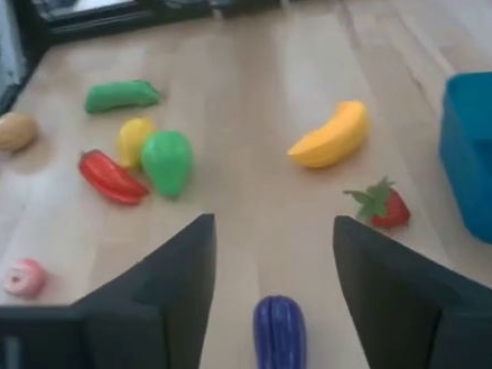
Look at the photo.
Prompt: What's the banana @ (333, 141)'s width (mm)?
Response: ~35 mm.

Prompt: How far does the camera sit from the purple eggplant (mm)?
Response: ~225 mm.

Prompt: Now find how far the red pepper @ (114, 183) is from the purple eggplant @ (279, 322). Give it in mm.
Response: ~210 mm.

